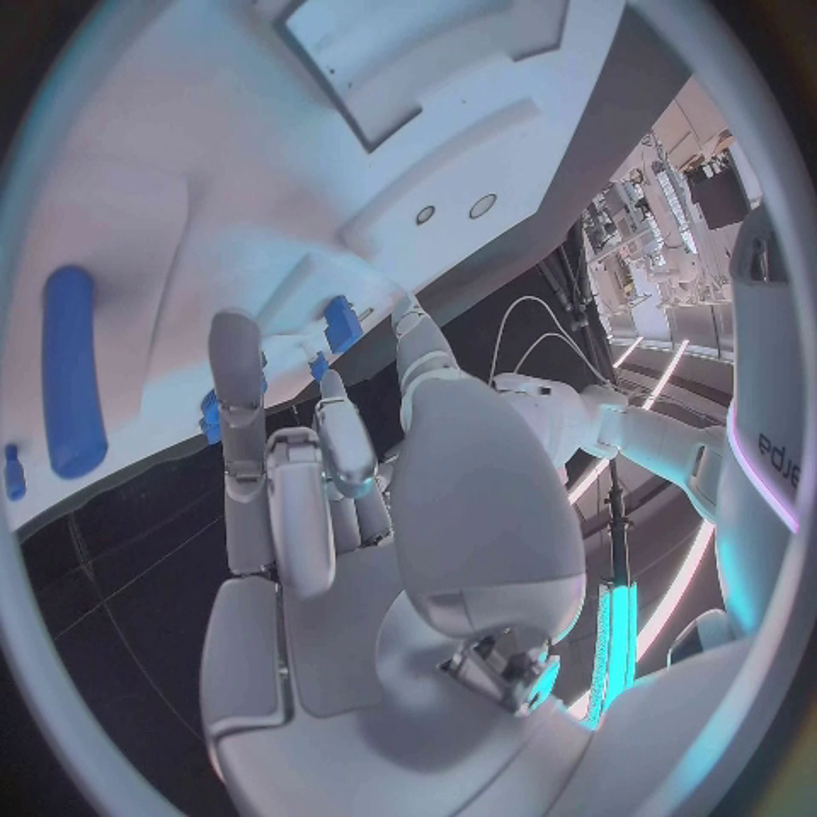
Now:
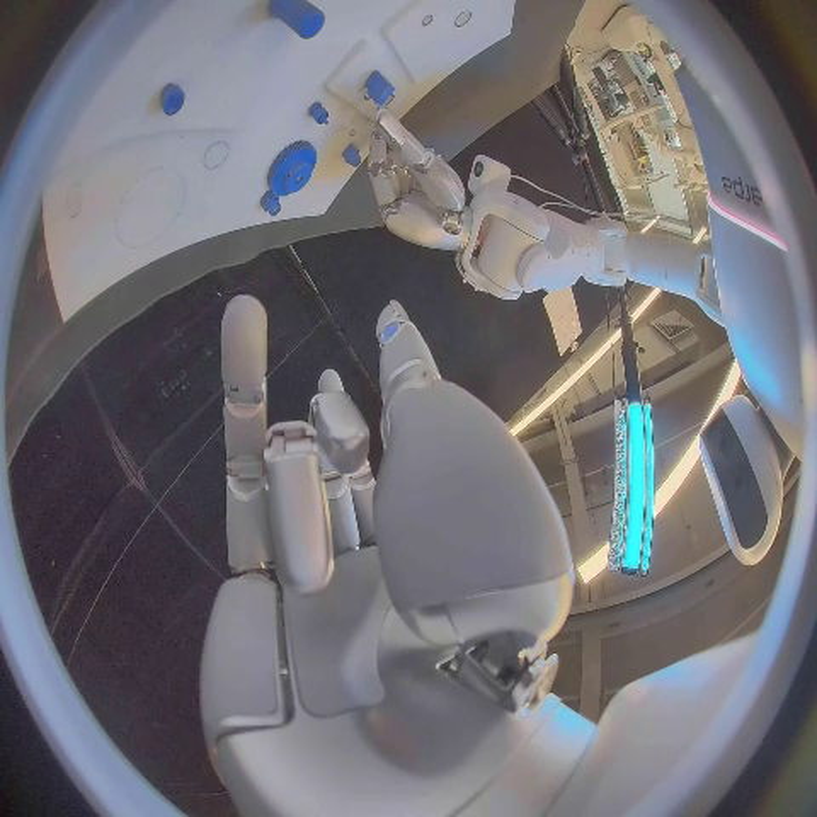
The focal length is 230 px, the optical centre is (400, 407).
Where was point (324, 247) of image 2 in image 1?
hidden
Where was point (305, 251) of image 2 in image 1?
hidden
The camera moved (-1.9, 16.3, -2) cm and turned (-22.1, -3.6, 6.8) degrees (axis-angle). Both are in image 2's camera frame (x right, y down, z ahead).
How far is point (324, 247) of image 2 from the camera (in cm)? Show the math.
Same point in image 1: hidden, so can't triangulate
Depth ≈ 87.9 cm
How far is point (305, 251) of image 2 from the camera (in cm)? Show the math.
Same point in image 1: hidden, so can't triangulate
Depth ≈ 87.3 cm
